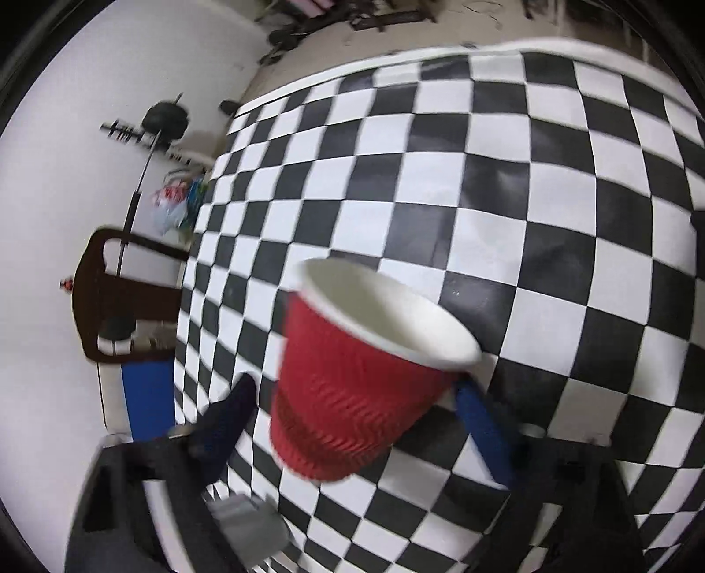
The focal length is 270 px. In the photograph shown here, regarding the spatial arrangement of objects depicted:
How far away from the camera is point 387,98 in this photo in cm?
23.2

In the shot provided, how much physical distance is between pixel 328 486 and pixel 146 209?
2000 mm

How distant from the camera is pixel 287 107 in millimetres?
327

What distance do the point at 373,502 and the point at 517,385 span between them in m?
0.167

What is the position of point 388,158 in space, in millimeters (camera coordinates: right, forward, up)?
(31, 225, 130)

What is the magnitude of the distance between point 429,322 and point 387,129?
0.191 metres

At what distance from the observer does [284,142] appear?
1.032 ft

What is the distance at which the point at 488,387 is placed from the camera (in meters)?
0.165

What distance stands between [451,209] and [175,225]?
5.663 ft

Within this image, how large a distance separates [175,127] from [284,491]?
70.34 inches

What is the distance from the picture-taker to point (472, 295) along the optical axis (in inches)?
7.03

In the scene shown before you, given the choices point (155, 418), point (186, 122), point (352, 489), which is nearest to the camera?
point (352, 489)

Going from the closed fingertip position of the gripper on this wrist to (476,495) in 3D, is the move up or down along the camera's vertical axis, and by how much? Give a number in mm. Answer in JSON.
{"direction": "down", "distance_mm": 118}

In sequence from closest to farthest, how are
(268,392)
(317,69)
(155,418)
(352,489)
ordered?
(352,489)
(268,392)
(155,418)
(317,69)

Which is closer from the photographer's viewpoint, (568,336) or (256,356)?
(568,336)

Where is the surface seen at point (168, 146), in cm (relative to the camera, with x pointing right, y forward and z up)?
(-117.5, 120.9, 96.1)

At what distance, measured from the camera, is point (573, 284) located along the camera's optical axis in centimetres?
13.9

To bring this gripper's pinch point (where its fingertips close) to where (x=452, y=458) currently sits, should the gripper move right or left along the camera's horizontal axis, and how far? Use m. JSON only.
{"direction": "right", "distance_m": 0.074}

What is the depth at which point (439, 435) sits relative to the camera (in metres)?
0.180

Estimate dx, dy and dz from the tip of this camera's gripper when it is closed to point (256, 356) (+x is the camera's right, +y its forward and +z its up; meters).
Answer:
(-0.114, 0.167, -0.033)

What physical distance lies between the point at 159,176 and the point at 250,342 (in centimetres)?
188.6

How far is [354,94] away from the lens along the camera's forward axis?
257 mm

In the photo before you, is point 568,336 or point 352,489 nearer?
point 568,336

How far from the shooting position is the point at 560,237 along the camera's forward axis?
145 mm

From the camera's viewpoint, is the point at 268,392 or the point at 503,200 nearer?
the point at 503,200

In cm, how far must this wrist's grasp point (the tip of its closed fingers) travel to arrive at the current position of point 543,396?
13.2

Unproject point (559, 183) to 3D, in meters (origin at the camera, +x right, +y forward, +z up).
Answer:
(0.151, 0.144, 0.086)
